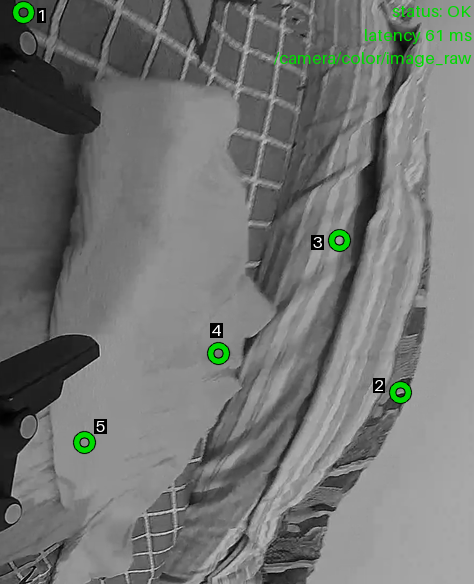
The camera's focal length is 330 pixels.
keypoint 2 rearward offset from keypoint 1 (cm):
41
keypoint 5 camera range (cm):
22
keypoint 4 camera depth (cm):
34
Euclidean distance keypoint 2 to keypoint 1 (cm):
63
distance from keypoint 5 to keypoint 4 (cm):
16
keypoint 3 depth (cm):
35
